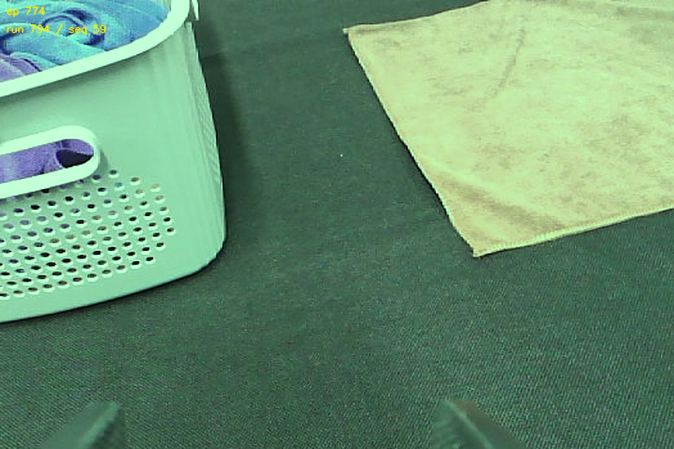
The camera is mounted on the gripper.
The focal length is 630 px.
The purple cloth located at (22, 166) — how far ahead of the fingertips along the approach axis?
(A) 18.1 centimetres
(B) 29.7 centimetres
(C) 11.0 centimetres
B

